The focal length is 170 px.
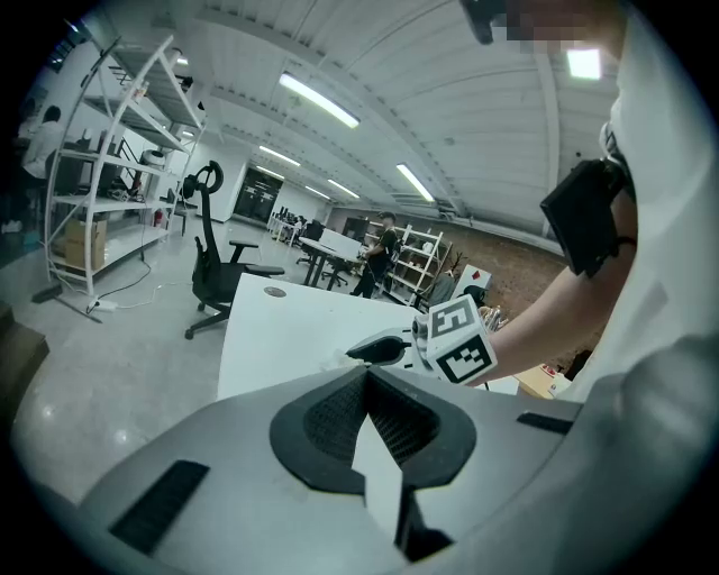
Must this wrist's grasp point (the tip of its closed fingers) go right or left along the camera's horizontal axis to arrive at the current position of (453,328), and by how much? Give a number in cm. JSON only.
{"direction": "right", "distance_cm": 8.9}

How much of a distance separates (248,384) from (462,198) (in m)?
4.202

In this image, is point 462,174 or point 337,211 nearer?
point 462,174

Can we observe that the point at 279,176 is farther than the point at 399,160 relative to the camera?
Yes

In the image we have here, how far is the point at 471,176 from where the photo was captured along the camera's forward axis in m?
2.380

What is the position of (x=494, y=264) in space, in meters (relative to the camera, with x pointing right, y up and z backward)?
(2.897, 0.425, -3.186)

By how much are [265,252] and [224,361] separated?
420.3 centimetres

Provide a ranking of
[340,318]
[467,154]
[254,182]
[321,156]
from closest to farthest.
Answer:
[340,318] < [467,154] < [321,156] < [254,182]

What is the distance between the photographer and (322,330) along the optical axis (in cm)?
34.2

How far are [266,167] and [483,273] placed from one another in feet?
22.363

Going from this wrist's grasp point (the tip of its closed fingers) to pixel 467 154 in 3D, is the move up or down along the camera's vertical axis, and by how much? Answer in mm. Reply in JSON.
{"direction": "up", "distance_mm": 1975}

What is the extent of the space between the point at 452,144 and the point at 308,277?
304.1cm

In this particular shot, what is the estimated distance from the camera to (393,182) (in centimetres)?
402.6

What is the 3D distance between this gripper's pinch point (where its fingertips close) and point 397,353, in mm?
153

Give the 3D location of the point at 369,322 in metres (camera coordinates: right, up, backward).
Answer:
(0.017, -0.112, -0.478)

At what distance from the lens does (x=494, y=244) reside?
3.230 meters

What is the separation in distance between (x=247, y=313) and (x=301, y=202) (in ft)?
20.258

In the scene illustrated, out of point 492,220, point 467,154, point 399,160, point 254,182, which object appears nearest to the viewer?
point 467,154

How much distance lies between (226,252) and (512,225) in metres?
5.971

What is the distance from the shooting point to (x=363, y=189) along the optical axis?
5187mm

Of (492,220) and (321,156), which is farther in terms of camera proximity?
(321,156)

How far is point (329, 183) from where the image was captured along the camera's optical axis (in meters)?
5.013

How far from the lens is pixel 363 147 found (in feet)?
9.639

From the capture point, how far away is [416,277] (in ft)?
13.834

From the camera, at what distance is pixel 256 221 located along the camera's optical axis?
16.576 ft

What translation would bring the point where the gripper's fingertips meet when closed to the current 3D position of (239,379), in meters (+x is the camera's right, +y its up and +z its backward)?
(-0.152, -0.058, -0.048)

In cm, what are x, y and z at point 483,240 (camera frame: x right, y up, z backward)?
(281.3, 100.3, -342.9)
